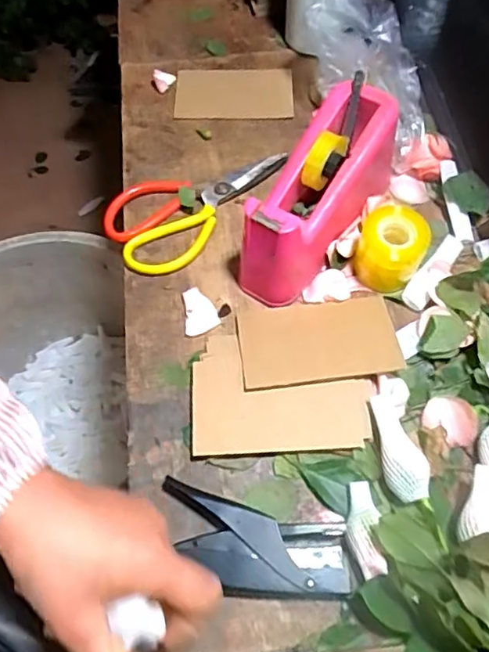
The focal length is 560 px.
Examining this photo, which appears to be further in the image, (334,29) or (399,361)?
(334,29)

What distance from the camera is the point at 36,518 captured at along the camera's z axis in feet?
1.067

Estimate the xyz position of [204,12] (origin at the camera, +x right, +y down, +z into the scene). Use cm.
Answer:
(-5.3, -41.6, 70.4)

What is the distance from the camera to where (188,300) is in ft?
1.725

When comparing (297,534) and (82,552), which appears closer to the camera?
(82,552)

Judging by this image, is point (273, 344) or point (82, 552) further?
point (273, 344)

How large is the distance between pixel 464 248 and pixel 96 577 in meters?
0.431

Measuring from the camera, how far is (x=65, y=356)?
129.8 centimetres

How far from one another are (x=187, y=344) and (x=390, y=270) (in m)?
0.198

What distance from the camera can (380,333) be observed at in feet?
1.631

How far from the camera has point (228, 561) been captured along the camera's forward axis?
42.0cm

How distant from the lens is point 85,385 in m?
1.280

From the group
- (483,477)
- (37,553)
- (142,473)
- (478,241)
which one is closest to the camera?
(37,553)

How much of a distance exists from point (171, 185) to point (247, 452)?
28.4 cm

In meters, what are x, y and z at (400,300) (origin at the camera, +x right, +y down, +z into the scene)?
(0.148, -0.024, 0.526)

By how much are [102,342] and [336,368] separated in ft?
3.049

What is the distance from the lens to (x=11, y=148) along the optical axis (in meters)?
1.631

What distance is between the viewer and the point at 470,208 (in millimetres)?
544

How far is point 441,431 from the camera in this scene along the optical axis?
1.519 ft

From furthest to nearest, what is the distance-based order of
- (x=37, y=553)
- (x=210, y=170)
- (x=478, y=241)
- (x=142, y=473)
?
(x=210, y=170), (x=478, y=241), (x=142, y=473), (x=37, y=553)

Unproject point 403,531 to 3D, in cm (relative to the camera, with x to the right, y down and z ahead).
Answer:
(11.2, 14.4, 40.8)

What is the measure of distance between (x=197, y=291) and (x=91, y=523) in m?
0.246

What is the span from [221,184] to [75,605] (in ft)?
1.301
